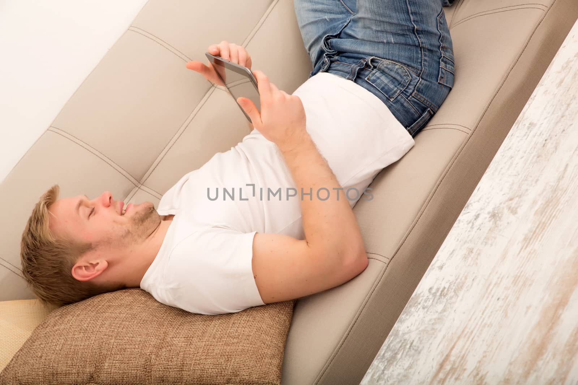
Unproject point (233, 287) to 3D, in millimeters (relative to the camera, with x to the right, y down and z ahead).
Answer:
(-130, 224, 937)

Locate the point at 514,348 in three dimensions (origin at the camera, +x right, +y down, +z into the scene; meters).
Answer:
(0.33, 0.23, 0.58)

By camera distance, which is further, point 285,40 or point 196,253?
point 285,40

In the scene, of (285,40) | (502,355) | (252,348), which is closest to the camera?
(502,355)

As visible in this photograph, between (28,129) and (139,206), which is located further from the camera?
(28,129)

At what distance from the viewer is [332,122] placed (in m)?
1.09

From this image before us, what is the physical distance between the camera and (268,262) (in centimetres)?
93

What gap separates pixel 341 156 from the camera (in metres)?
1.06

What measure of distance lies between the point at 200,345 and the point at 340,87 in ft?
2.56

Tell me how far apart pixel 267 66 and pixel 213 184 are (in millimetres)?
516

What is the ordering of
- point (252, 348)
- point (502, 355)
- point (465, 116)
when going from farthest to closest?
point (465, 116), point (252, 348), point (502, 355)

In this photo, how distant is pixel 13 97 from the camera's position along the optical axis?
147 cm

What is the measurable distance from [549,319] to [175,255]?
76 cm

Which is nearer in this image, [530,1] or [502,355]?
[502,355]

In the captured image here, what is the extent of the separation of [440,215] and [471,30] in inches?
26.4

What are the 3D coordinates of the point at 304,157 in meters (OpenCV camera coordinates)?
(0.04, -0.09, 0.98)

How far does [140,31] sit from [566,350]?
1409 millimetres

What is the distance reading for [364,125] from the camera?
108cm

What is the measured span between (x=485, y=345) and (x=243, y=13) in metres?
1.26

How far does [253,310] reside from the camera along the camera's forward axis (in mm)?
970

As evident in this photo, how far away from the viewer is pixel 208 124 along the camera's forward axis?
1.32 metres

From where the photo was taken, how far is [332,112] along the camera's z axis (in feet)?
3.63

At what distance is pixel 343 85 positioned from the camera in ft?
3.77
